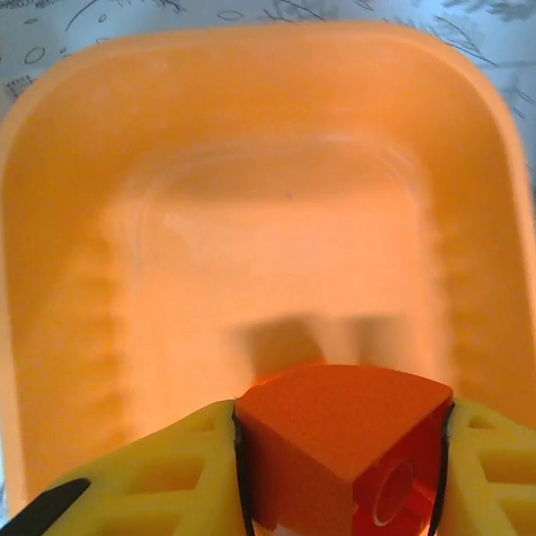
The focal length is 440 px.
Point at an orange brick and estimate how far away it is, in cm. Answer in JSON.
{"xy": [338, 429], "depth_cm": 7.4}
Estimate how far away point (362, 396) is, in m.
0.09
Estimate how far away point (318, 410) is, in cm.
8.1
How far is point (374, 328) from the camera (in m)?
0.19
